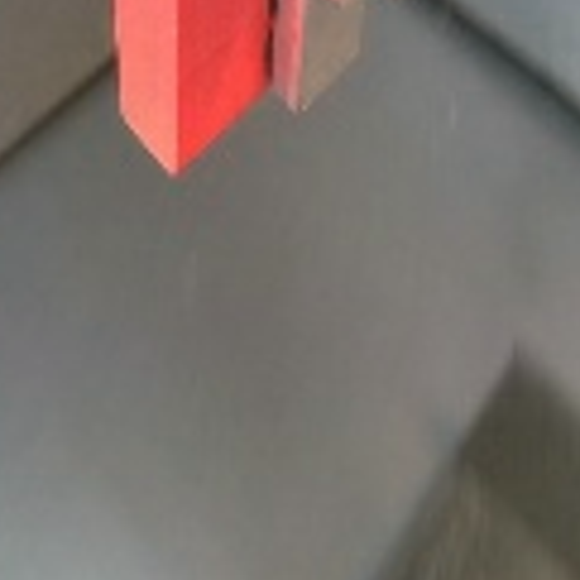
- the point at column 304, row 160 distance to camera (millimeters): 348
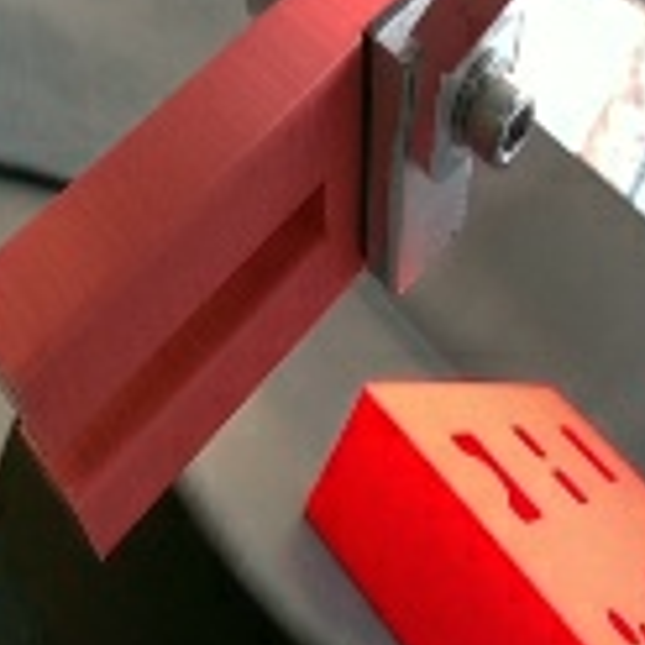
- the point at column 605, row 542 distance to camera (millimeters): 357
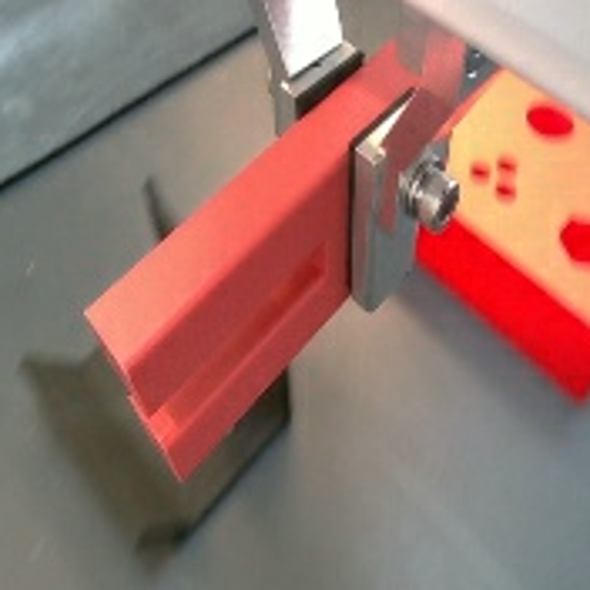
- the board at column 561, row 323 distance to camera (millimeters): 304
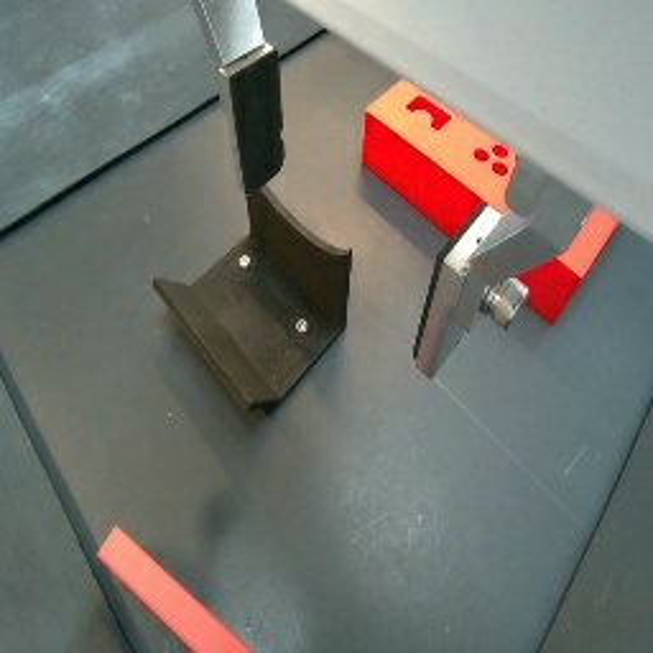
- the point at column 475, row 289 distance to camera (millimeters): 104
